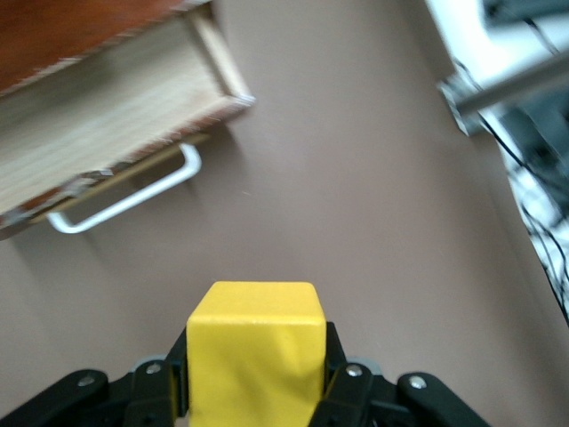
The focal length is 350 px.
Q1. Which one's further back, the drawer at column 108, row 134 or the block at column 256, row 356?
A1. It would be the drawer.

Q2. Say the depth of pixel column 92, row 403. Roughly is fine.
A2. 10 cm.

